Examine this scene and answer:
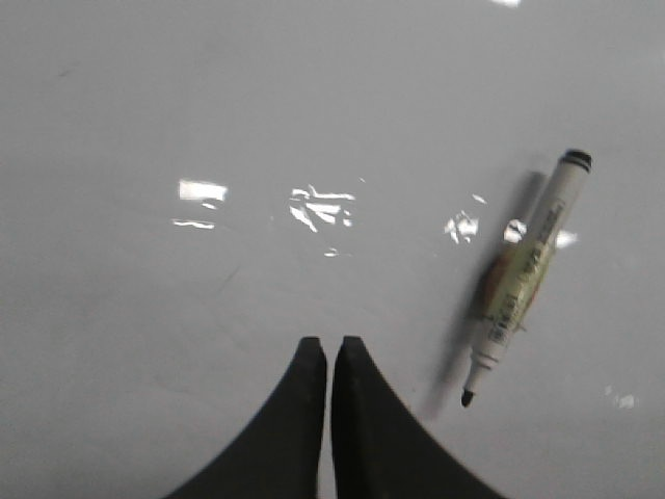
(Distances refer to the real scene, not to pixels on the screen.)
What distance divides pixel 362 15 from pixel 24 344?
0.187 m

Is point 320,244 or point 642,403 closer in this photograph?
point 320,244

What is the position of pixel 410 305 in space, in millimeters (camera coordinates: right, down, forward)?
(36, 36, 239)

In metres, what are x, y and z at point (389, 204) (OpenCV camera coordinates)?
(0.026, -0.011, 0.235)

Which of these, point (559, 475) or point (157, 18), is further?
point (559, 475)

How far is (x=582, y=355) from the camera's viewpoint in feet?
0.900

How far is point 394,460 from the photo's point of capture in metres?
0.069

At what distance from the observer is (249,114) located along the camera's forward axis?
21.2cm

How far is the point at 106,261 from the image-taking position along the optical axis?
0.651 ft

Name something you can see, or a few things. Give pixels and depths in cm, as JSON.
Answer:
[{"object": "marker", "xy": [525, 272], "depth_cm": 23.5}]

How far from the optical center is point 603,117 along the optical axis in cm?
26.9

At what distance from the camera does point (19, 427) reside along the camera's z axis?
0.191 meters

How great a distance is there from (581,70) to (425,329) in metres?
0.153

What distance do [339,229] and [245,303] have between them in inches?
2.05

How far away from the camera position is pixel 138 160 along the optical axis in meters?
0.199

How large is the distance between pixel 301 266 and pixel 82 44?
4.72 inches

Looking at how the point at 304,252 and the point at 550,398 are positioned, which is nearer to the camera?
the point at 304,252

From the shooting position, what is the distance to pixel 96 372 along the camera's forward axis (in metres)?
0.199
